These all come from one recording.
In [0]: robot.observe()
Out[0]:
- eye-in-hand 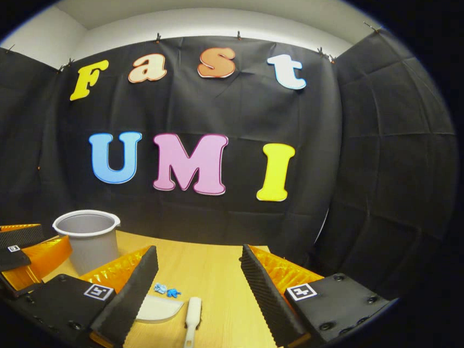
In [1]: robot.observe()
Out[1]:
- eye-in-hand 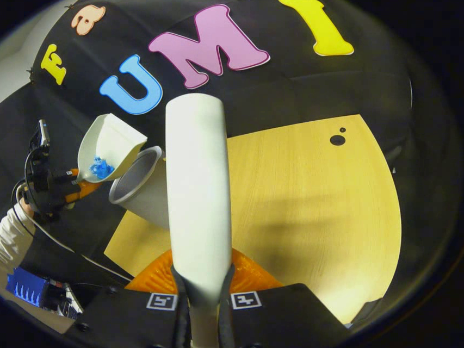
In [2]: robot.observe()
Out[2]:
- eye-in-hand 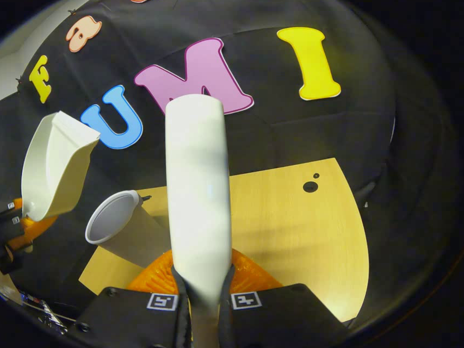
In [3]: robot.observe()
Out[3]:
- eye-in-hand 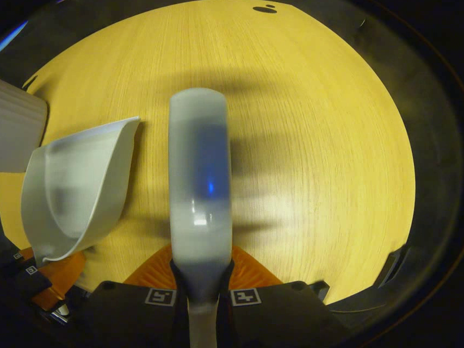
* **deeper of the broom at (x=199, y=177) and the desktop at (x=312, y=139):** the desktop
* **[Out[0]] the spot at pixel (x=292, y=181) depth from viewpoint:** 705mm
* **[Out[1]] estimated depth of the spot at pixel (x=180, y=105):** 95mm
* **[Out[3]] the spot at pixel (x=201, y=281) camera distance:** 87mm
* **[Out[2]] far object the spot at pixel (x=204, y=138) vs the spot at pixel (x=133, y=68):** the spot at pixel (x=133, y=68)
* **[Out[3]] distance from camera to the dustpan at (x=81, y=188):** 157mm
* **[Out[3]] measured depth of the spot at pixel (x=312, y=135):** 166mm
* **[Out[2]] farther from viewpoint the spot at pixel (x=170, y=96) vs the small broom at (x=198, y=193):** the spot at pixel (x=170, y=96)
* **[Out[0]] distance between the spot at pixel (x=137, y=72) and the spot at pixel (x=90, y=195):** 718mm
